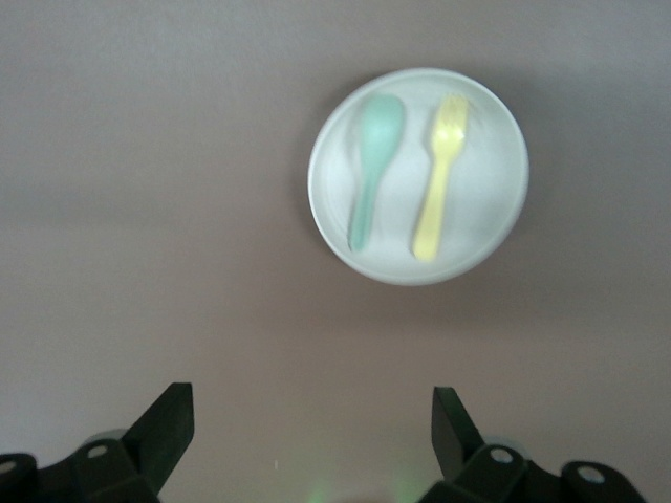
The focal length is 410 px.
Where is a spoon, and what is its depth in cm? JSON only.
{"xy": [383, 114], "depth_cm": 35.0}
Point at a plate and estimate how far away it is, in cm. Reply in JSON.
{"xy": [490, 172], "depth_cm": 38.5}
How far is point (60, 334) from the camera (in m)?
0.470
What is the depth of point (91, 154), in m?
0.380
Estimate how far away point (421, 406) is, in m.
0.518
